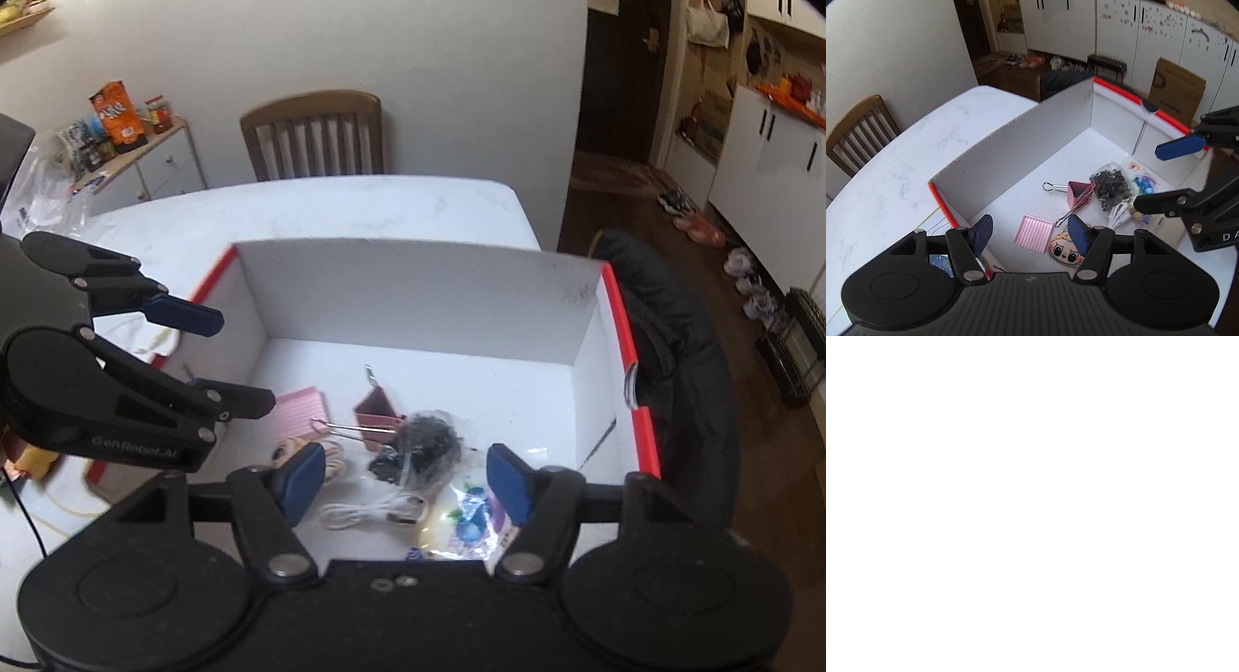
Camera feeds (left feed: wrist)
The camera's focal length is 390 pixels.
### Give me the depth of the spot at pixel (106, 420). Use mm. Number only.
95

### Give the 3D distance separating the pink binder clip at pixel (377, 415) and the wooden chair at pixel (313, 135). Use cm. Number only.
117.0

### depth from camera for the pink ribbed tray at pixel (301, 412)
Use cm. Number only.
29.7

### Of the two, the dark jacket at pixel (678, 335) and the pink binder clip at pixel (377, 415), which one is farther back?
dark jacket

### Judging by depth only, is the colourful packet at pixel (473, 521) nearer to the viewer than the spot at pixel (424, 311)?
Yes.

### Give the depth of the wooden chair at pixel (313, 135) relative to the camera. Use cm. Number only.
113.3

